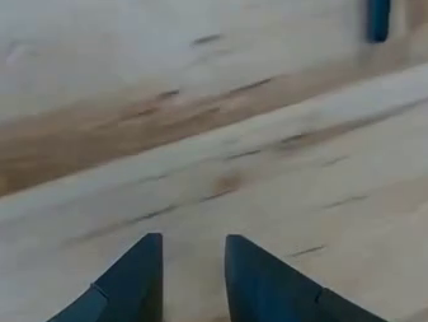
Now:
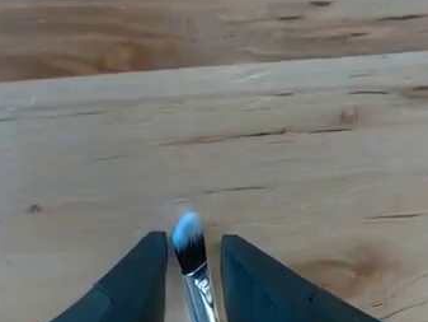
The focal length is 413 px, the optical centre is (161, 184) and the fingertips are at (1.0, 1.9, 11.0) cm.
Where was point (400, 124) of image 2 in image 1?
[282, 173]
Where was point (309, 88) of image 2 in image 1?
[183, 165]
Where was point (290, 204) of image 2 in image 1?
[189, 270]
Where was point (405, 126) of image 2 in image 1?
[288, 174]
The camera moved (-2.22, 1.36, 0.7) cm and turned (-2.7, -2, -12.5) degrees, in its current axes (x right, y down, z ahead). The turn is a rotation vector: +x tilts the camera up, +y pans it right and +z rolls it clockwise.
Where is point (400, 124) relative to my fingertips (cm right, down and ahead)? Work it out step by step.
In image 1: (282, 173)
Lens distortion: small
With the camera's turn undone = (282, 173) rotated by (2.7, 2, 12.5) degrees = (299, 182)
Disparity in x = 299 - 400 = -101 px
Pixels from centre = 299 - 161 = 138 px
Depth = (focal length × move right - pixels from centre × move ahead) / disparity = (413 × (-2.22) - 138 × 0.7) / (-101) = (-916.86 - 96.6) / (-101) = -1013.46 / (-101) = 10.0 cm
Right of the camera = (x - centre x) × depth / focal length = (400 - 161) × 10.0 / 413 = 5.8 cm
Down from the camera = (y - centre y) × depth / focal length = (124 - 184) × 10.0 / 413 = -1.5 cm
Offset = (right, down, depth) - fingertips = (5.8, -1.5, 10.0) - (1.0, 1.9, 11.0) = (4.8, -3.4, -1.0) cm
Between the fingers? no
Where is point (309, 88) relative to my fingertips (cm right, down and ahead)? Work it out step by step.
In image 1: (183, 165)
Lens distortion: small
With the camera's turn undone = (183, 165) rotated by (2.7, 2, 12.5) degrees = (203, 152)
Disparity in x = 203 - 309 = -106 px
Pixels from centre = 203 - 161 = 42 px
Depth = (focal length × move right - pixels from centre × move ahead) / disparity = (413 × (-2.22) - 42 × 0.7) / (-106) = (-916.86 - 29.4) / (-106) = -946.26 / (-106) = 8.9 cm
Right of the camera = (x - centre x) × depth / focal length = (309 - 161) × 8.9 / 413 = 3.2 cm
Down from the camera = (y - centre y) × depth / focal length = (88 - 184) × 8.9 / 413 = -2.1 cm
Offset = (right, down, depth) - fingertips = (3.2, -2.1, 8.9) - (1.0, 1.9, 11.0) = (2.2, -4.0, -2.1) cm
Between the fingers? no
